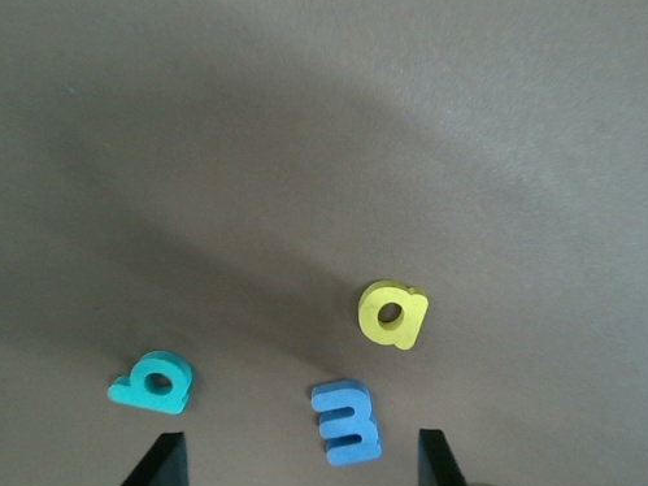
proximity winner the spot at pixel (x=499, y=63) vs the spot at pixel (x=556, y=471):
The spot at pixel (x=499, y=63)
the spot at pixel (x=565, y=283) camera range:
20 cm
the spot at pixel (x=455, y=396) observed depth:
21 cm
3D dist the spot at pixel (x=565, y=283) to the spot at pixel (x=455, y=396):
7 cm
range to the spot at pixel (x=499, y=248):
19 cm
